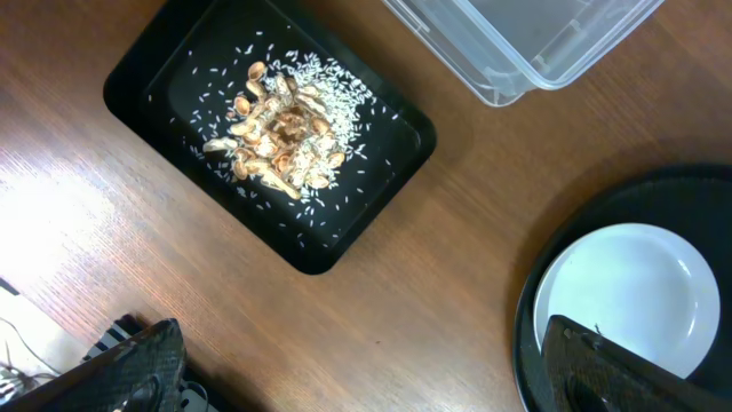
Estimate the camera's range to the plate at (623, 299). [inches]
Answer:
15.2 inches
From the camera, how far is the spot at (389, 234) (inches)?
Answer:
15.3 inches
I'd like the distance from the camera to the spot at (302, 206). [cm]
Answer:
38.3 centimetres
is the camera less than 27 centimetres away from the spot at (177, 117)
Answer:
no
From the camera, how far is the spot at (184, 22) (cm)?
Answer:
35.7 centimetres
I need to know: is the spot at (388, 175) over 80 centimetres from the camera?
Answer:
no
